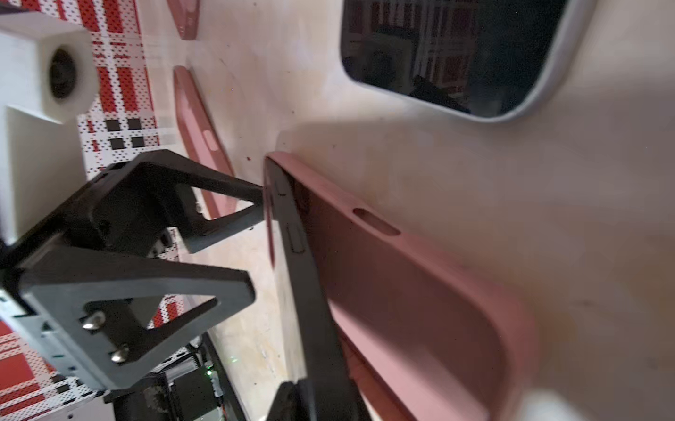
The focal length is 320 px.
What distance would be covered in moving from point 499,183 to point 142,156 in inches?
7.45

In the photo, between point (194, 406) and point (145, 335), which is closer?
point (145, 335)

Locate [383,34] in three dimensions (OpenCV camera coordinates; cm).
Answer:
(1.3, -4.9, 9.8)

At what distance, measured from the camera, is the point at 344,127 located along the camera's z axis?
12.7 cm

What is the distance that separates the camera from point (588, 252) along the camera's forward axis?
0.231ft

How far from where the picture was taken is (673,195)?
59 mm

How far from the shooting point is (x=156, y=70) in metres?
0.44

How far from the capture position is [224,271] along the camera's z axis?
0.13 metres

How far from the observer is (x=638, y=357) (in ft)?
0.22

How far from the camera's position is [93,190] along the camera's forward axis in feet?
0.51

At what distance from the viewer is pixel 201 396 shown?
431 mm

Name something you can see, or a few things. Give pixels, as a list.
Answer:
- case (408, 302)
- phone (309, 292)

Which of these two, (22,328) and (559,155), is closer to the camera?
(559,155)

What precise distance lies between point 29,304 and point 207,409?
40.1 cm

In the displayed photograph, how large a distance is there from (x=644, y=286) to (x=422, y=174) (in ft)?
0.18

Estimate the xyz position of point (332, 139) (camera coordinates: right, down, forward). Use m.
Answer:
(-0.002, -0.028, 0.135)

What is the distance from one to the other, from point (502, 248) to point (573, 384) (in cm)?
3.4

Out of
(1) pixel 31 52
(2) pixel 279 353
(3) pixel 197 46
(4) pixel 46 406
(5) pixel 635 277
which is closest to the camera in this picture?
(5) pixel 635 277
